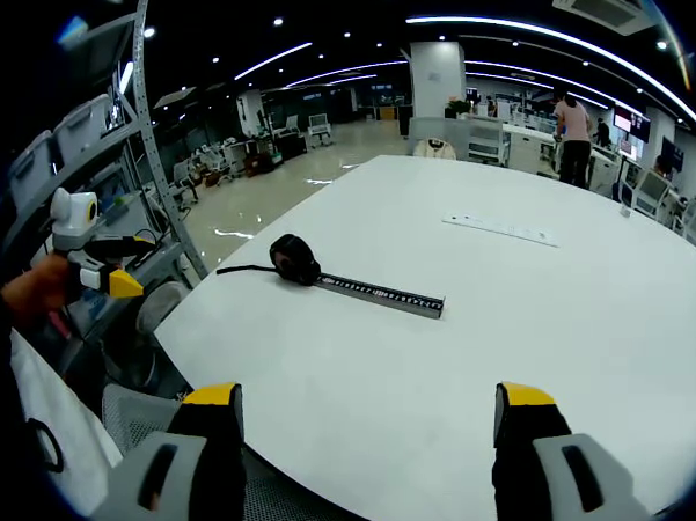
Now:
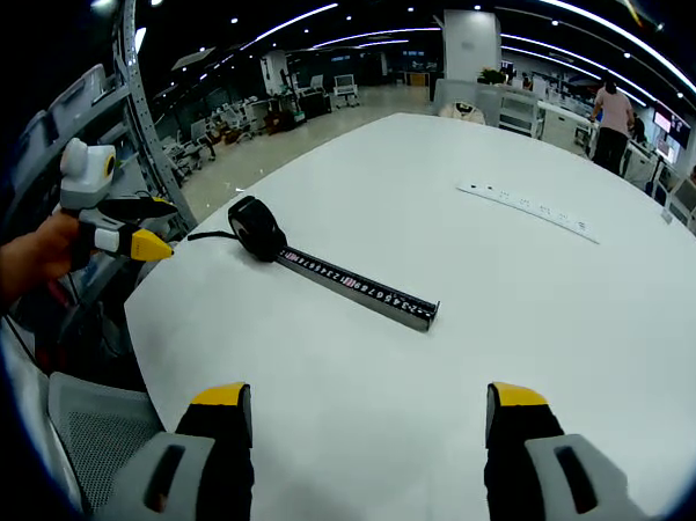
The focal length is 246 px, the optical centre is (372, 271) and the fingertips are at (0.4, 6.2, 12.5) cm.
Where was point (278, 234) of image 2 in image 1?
[315, 264]
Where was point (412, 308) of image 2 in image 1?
[427, 303]
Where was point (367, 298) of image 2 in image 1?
[394, 302]
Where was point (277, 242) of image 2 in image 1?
[314, 270]
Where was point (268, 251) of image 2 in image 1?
[308, 278]
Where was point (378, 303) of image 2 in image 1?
[402, 305]
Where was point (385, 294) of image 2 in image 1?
[406, 298]
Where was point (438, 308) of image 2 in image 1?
[444, 302]
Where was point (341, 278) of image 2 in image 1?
[372, 291]
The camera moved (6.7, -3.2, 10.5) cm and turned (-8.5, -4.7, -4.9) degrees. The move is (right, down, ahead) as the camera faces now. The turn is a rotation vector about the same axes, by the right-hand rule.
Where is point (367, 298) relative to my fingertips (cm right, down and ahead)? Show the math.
Match in image 1: (394, 302)
Lens distortion: small
With the camera's turn undone = (394, 302) rotated by (8.5, 4.7, 4.9) degrees = (413, 268)
Disparity in x = 413 - 367 = 46 px
Pixels from centre = 413 - 372 = 41 px
Depth = (focal length * move right - pixels from centre * move ahead) / disparity = (246 * 6.7 - 41 * 10.5) / 46 = (1648.2 - 430.5) / 46 = 1217.7 / 46 = 26.5 cm
Right of the camera = (x - centre x) * depth / focal length = (367 - 372) * 26.5 / 246 = -0.5 cm
Down from the camera = (y - centre y) * depth / focal length = (298 - 271) * 26.5 / 246 = 2.9 cm
Offset = (right, down, depth) - fingertips = (-0.5, 2.9, 26.5) - (0.4, 6.2, 12.5) = (-0.9, -3.3, 14.0) cm
Between the fingers? no
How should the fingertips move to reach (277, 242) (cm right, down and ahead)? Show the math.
Match in image 1: (314, 270)
Lens distortion: too large to triangulate
Estimated depth ≈ 31.8 cm
Right of the camera ≈ -13.1 cm
Down from the camera ≈ -3.9 cm
Offset = (right, down, depth) - fingertips = (-13.1, -3.9, 31.8) - (0.4, 6.2, 12.5) = (-13.5, -10.1, 19.3) cm
Between the fingers? no
